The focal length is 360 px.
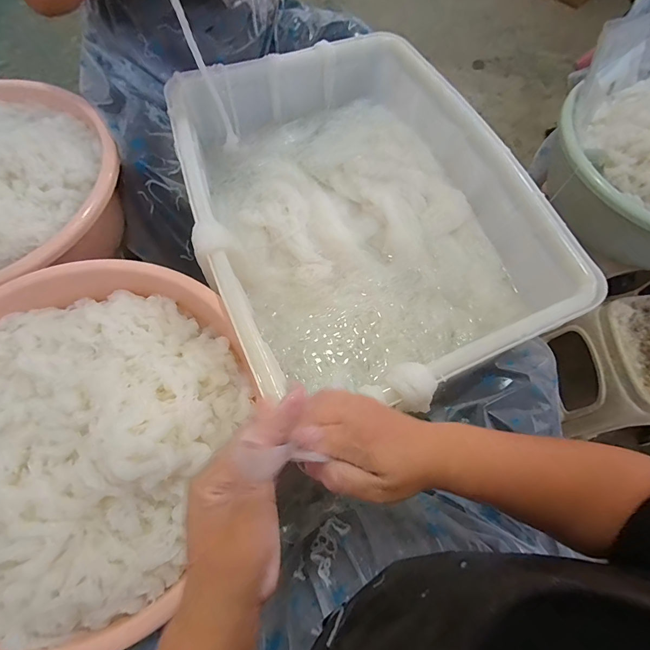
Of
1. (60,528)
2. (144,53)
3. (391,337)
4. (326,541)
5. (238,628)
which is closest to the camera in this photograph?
(238,628)

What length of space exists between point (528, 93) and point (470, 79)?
0.733 ft

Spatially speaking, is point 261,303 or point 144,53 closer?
point 261,303

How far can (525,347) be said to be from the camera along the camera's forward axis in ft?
1.599

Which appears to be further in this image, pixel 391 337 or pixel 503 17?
pixel 503 17

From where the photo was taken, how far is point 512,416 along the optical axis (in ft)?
1.511

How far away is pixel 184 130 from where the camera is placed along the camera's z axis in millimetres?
602

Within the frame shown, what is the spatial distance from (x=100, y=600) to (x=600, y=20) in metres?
2.268

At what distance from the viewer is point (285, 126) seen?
0.774m

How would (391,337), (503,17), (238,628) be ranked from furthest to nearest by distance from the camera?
(503,17) → (391,337) → (238,628)

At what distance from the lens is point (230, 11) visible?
699mm

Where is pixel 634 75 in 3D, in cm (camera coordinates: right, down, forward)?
(64.8, -52.1, 75.1)

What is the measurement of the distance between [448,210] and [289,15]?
55.3 centimetres

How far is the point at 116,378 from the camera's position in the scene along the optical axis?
450 mm

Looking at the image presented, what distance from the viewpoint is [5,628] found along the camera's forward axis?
370 millimetres

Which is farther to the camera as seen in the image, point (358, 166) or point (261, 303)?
point (358, 166)

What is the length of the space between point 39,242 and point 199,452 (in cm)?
39.3

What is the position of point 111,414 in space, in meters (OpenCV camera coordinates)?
(-0.242, 0.102, 0.416)

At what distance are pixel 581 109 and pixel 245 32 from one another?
0.663 m

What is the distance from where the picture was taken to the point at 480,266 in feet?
2.058

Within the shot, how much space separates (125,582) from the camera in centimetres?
38.9

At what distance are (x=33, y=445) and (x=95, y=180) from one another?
41.6 centimetres

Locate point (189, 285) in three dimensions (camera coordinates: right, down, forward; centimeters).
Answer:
(-19.4, -5.6, 52.2)
